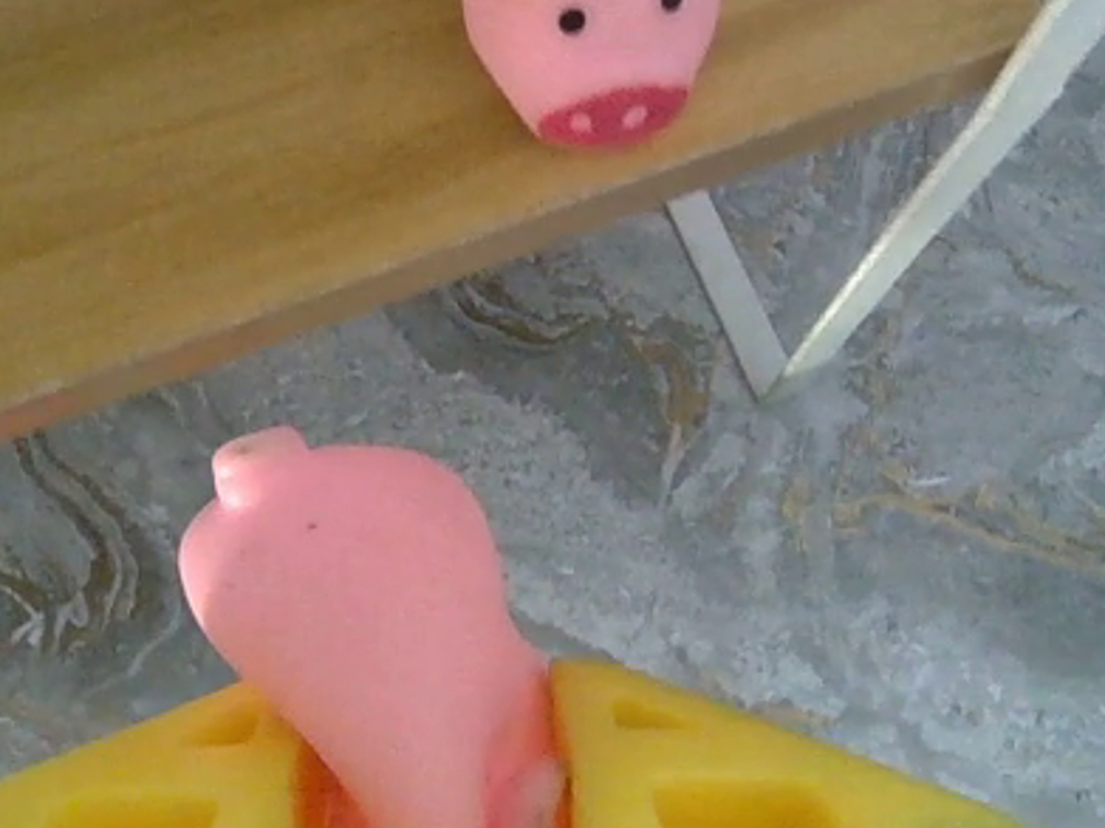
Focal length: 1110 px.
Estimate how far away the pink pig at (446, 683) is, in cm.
8.1
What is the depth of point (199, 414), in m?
0.300
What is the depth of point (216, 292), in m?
0.136
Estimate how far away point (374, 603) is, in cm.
7.6
